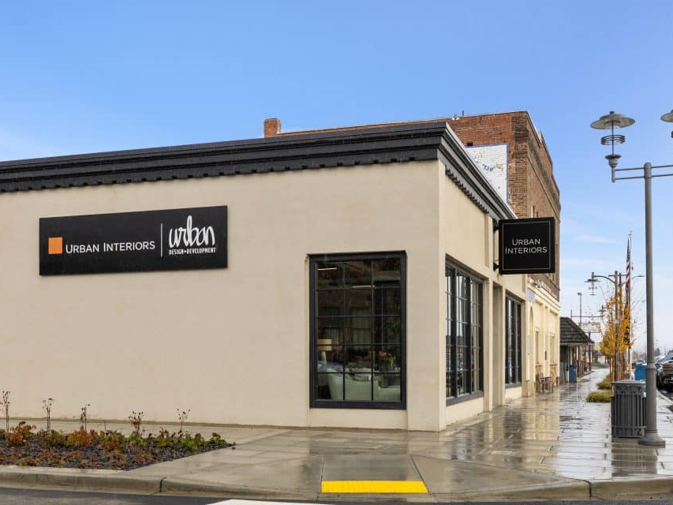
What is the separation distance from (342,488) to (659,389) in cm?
3072

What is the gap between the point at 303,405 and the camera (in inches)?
619

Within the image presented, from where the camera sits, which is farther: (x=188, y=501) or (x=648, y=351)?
(x=648, y=351)

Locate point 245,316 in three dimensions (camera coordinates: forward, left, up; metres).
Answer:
(16.35, 1.78, -1.25)

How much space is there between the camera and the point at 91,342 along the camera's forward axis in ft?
57.2

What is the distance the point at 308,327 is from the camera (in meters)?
16.0

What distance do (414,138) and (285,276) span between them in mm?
3608

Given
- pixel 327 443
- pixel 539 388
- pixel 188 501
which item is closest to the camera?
pixel 188 501

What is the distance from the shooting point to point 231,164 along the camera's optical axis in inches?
653

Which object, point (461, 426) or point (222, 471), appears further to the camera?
point (461, 426)

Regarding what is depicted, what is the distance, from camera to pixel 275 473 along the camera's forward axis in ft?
34.1

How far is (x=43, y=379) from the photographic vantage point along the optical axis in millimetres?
17697

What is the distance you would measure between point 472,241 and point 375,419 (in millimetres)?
5671

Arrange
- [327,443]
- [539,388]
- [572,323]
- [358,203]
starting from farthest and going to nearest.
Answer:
[572,323]
[539,388]
[358,203]
[327,443]

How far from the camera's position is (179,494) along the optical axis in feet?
31.1

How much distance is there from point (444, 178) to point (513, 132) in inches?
622

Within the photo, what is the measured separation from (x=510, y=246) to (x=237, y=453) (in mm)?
11887

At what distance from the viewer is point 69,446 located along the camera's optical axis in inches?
475

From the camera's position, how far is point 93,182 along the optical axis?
17625mm

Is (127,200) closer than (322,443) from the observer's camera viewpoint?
No

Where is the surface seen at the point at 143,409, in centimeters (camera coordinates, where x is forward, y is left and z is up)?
(1680, 388, -316)

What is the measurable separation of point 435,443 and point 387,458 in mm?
1946

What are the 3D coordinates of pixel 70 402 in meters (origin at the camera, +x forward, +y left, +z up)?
(17.43, 5.57, -3.13)
